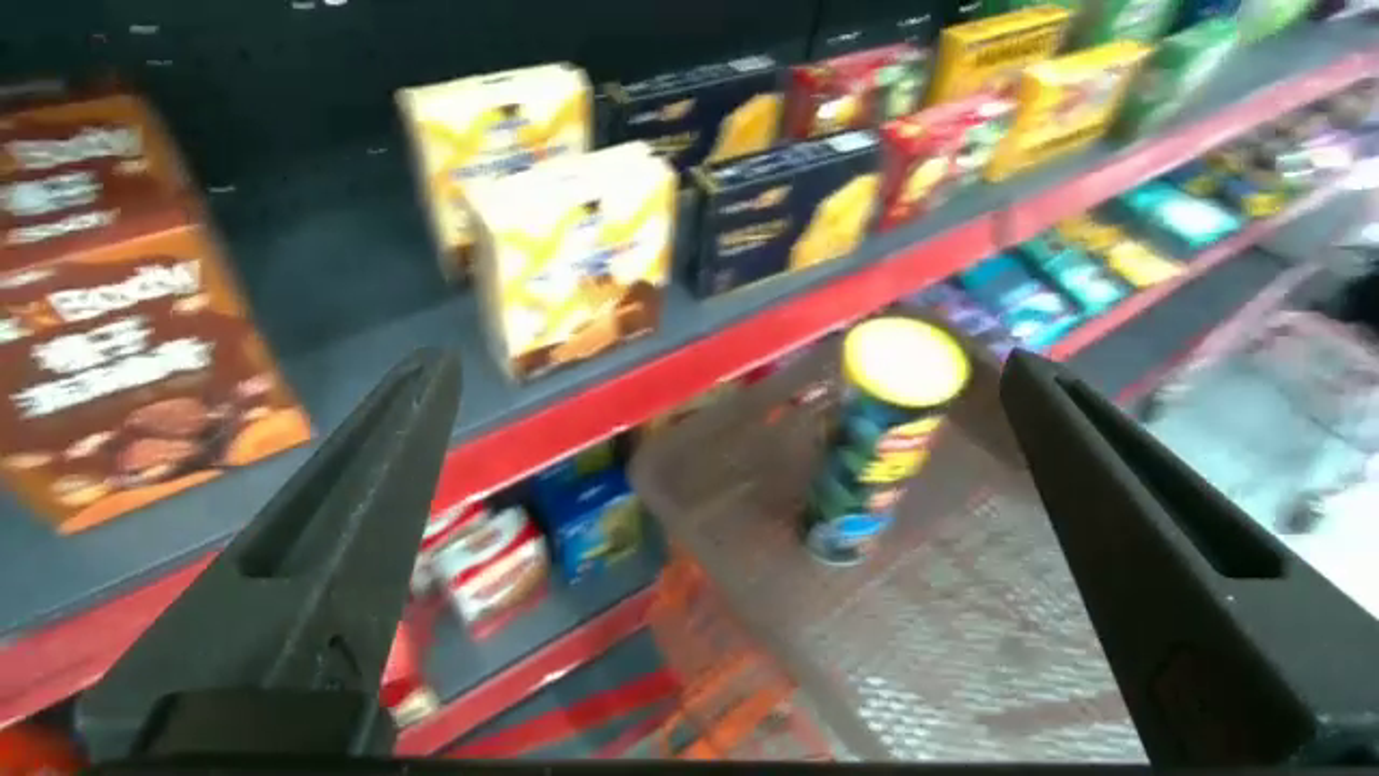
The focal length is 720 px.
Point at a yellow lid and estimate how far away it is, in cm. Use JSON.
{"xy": [901, 356], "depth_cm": 43.9}
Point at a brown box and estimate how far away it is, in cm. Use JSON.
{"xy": [145, 402], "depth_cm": 36.8}
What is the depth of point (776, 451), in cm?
61.5
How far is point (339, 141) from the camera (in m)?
0.564
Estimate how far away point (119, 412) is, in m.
0.365
